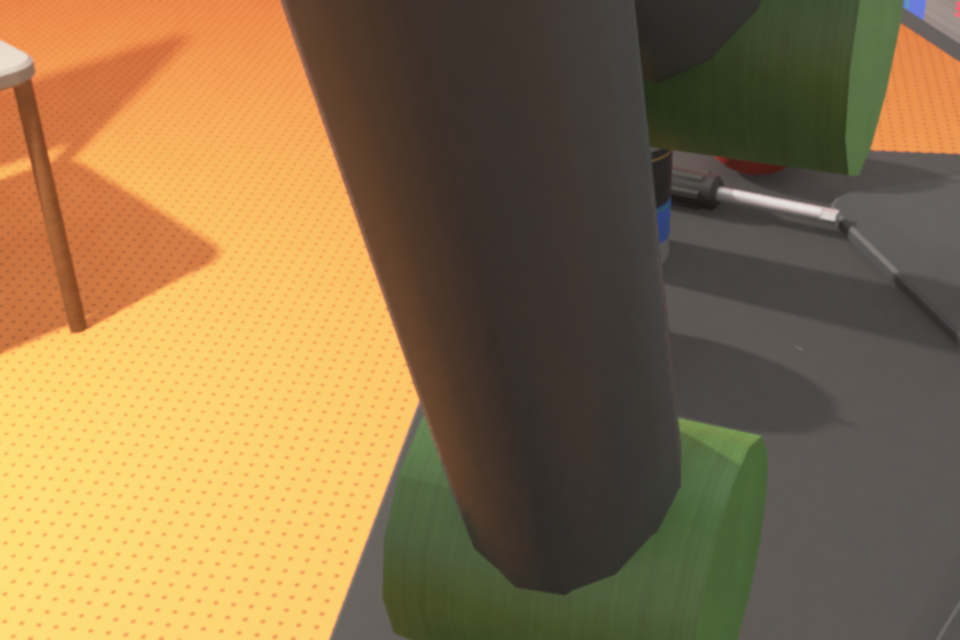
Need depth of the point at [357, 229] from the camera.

249.6 centimetres

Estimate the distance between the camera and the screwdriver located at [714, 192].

87.7 centimetres

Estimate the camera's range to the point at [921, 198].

87.3 centimetres

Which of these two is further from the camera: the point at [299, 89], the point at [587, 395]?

the point at [299, 89]

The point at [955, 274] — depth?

79.2 centimetres

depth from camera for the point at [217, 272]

238.2 centimetres

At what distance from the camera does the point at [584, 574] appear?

40.8 centimetres

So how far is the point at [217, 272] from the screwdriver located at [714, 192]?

162.2 centimetres

